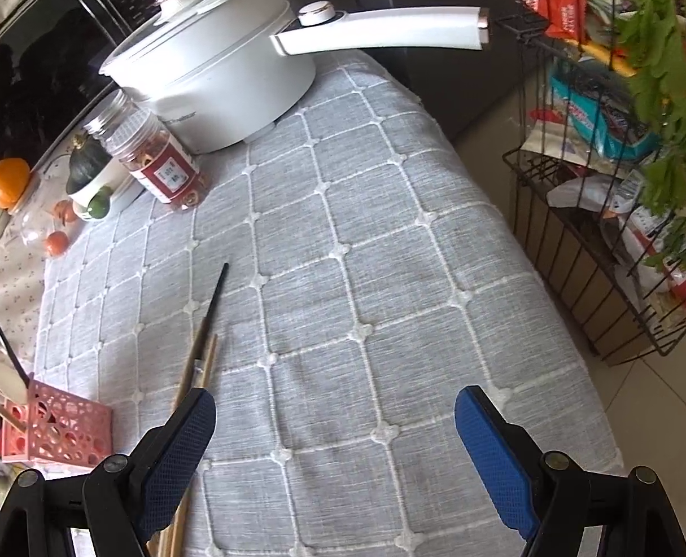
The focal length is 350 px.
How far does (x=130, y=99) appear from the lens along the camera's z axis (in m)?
0.291

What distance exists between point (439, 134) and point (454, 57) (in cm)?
33.2

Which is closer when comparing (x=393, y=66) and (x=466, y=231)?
(x=466, y=231)

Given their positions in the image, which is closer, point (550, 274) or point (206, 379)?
point (206, 379)

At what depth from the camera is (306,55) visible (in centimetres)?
35.7

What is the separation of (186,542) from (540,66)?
1175 mm

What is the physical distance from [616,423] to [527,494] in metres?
0.498

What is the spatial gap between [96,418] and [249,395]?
172 mm

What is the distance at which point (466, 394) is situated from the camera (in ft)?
0.343

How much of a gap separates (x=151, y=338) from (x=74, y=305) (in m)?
0.191

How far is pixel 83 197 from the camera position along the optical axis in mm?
357

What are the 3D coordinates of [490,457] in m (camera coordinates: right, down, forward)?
(0.042, 0.050, 0.082)

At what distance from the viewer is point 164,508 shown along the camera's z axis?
0.064 meters

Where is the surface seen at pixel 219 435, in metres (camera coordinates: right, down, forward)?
(-0.093, 0.117, 0.230)

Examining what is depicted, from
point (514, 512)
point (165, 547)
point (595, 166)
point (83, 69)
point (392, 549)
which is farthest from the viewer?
point (83, 69)

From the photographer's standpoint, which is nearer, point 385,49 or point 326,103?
point 326,103

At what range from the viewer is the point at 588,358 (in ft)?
1.321

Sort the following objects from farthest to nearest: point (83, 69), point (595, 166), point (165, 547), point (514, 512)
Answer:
1. point (83, 69)
2. point (595, 166)
3. point (165, 547)
4. point (514, 512)

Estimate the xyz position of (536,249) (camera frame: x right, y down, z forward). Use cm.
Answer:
(27.2, -4.4, 43.5)

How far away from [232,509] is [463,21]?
0.417m

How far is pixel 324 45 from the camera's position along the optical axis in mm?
286

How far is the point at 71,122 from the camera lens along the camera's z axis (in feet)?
1.403

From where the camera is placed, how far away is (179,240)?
340mm
